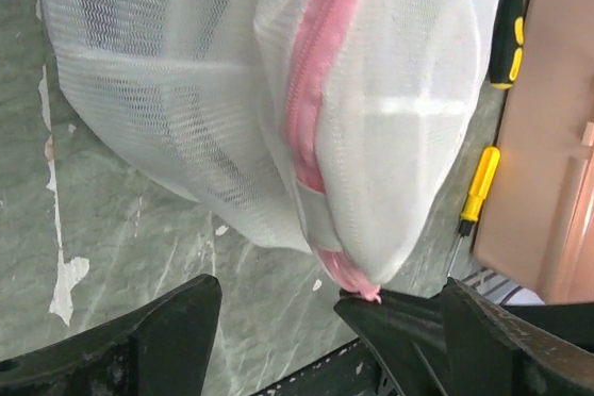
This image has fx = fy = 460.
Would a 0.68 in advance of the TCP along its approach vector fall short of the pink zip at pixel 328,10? Yes.
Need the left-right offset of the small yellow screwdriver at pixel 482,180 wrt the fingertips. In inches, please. Right by 5.8 in.
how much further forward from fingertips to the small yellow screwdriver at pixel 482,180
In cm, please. Approximately 27.3 cm.
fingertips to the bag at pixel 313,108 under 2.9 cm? No.
